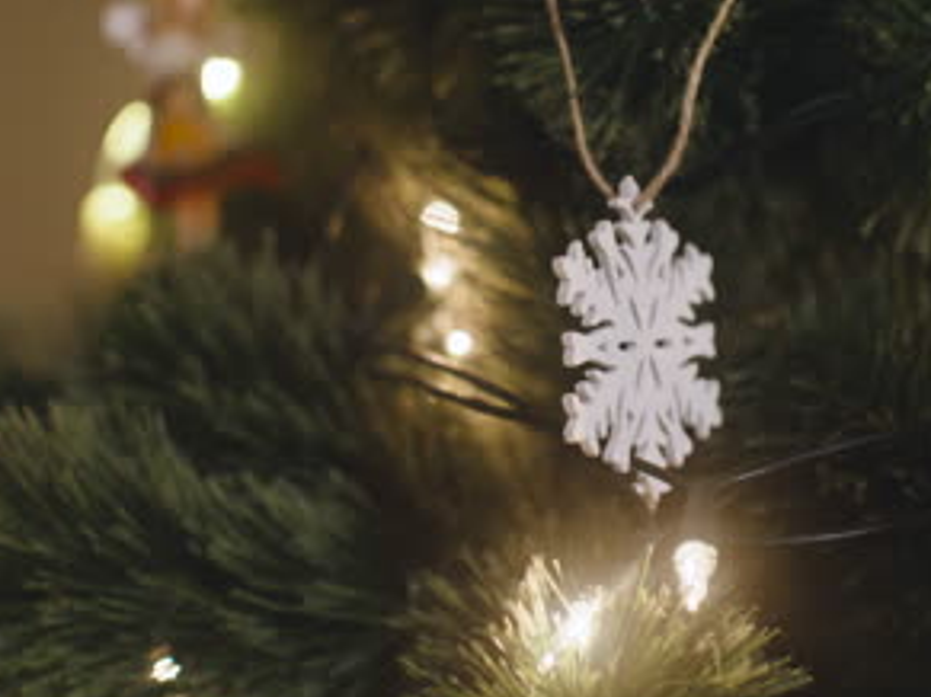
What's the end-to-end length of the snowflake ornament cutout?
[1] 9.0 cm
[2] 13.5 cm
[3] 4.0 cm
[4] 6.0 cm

1

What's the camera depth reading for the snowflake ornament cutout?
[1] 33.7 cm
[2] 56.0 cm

2

